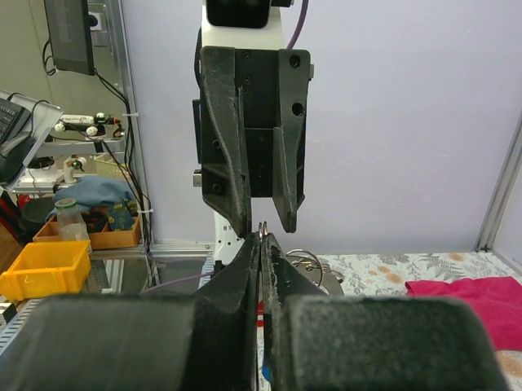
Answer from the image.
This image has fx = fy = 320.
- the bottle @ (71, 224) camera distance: 0.791 m
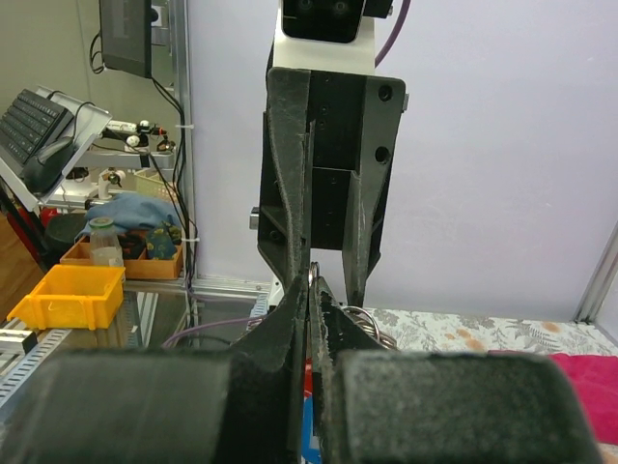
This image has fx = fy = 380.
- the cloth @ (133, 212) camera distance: 1.039 m
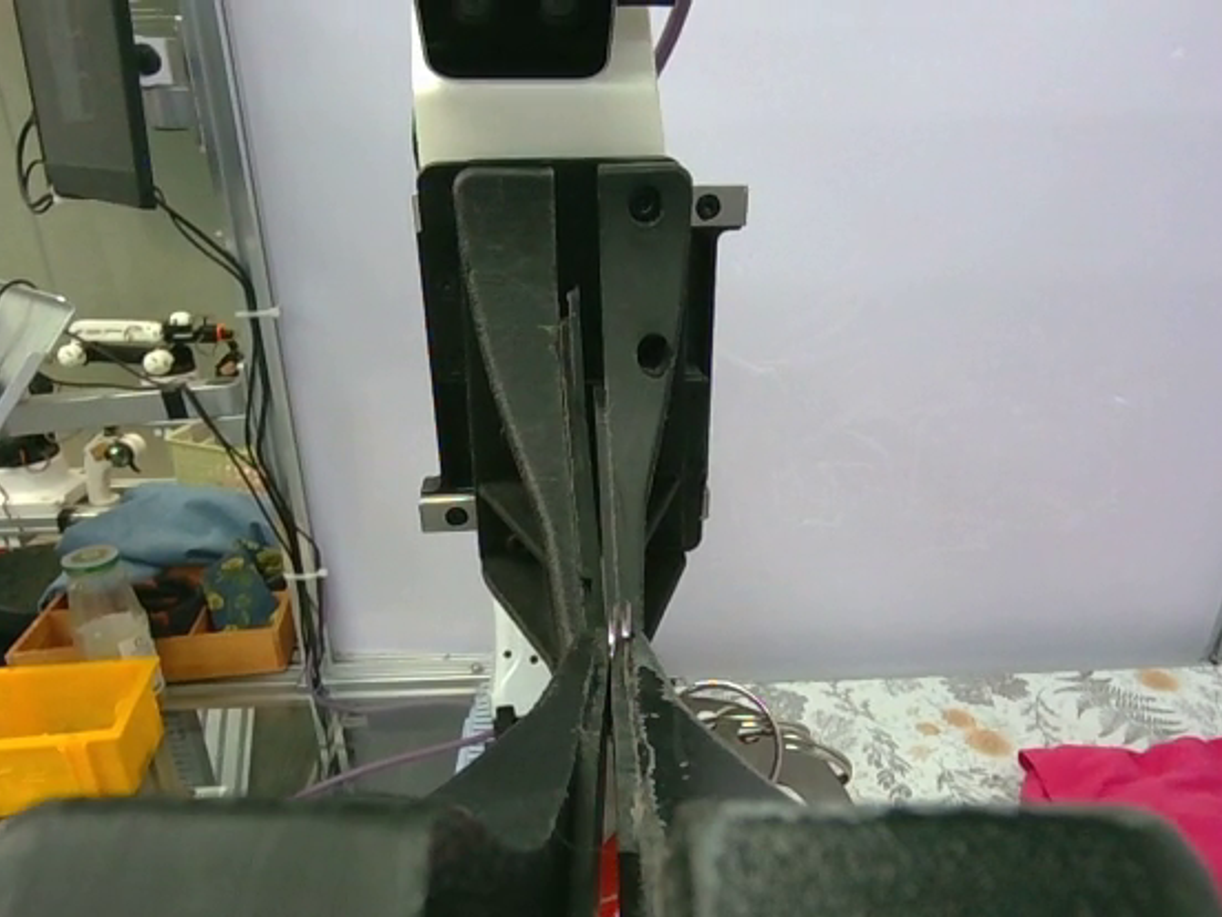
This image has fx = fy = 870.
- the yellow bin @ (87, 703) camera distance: 0.781 m
